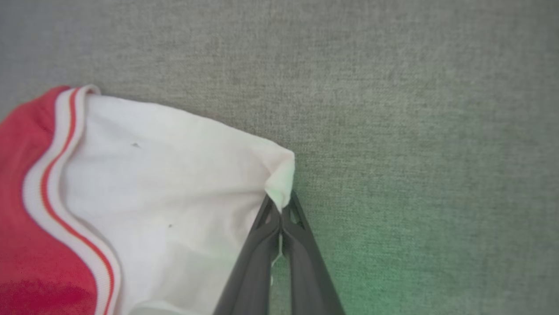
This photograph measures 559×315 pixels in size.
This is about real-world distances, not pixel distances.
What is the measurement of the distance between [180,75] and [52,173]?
8.4 cm

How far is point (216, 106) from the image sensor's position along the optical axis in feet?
0.354

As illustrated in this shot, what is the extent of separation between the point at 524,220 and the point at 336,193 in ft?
0.281

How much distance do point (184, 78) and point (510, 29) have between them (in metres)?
0.157

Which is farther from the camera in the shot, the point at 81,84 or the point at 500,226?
the point at 81,84

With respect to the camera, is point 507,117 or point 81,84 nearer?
point 507,117

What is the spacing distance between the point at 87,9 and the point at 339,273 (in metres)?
0.197

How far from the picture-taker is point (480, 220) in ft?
0.319

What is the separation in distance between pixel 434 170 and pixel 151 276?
5.74 inches

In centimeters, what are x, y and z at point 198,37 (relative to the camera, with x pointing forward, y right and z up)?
(11.0, -4.1, 6.1)

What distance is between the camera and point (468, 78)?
3.84 inches

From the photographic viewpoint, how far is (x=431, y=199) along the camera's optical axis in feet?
0.325

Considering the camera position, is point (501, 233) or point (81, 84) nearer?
point (501, 233)

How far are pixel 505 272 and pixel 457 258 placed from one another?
0.94 inches

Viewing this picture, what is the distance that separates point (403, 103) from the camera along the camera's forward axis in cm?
10.0

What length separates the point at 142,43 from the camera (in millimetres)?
114

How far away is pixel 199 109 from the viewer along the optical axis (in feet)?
0.356

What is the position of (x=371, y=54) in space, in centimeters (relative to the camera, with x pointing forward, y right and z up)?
(10.2, 4.3, 4.8)

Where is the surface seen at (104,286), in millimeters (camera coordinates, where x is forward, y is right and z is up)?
(111, -92, -68)

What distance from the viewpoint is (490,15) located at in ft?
0.320

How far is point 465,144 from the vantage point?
97 mm
